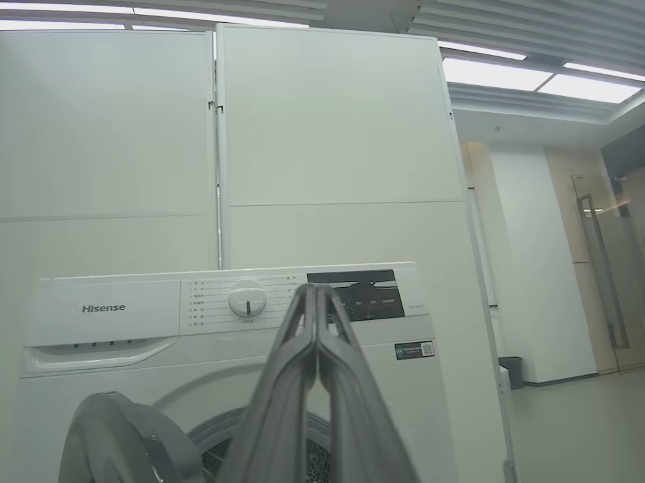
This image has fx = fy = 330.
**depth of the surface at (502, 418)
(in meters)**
around 1.067 m

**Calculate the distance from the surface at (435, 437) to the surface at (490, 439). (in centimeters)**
around 79.7 cm

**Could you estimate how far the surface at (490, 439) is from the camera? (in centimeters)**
around 105.6 cm

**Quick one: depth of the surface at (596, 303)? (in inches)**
around 114.0 in

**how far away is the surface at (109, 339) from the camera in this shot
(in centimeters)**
around 38.3 cm

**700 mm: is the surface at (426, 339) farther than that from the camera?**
no

